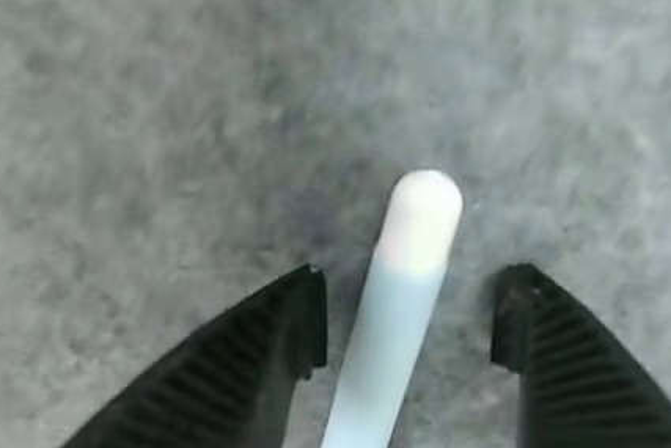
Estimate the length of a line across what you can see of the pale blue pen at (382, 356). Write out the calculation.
Actual size ≈ 1.4 cm
Edge pixels: (348, 348), (413, 365)
Size in the image = √((413 - 348)² + (365 - 348)²) = 67 px
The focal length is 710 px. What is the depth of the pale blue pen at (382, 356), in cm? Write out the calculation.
Depth = focal length · actual size / size in the image = 710 · 1.4 / 67 = 14.8 cm
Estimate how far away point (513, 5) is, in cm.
11.9
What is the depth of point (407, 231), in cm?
13.4
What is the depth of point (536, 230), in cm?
13.9
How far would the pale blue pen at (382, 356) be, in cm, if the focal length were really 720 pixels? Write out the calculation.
Depth = focal length · actual size / size in the image = 720 · 1.4 / 67 = 15.0 cm
